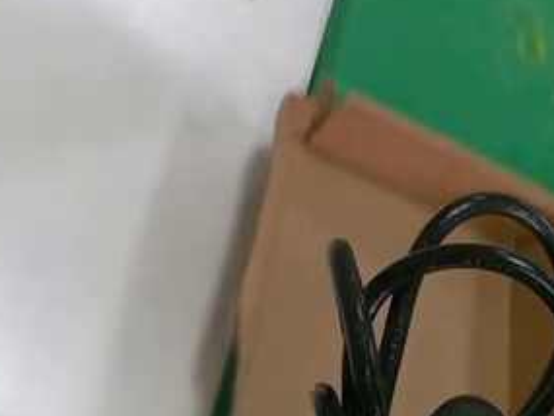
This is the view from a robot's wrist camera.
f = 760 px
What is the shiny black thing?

A cable or cord

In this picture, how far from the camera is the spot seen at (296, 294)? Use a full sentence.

The range from the camera to the spot seen at (296, 294) is 16.9 inches.

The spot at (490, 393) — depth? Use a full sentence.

The spot at (490, 393) is at a depth of 18.2 inches.

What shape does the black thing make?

Curved loops

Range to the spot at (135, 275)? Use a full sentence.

The scene depth at the spot at (135, 275) is 15.8 inches.

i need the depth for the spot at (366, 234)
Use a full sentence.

The scene depth at the spot at (366, 234) is 18.5 inches.

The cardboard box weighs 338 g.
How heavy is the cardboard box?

The cardboard box weighs 338 g.

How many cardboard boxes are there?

One

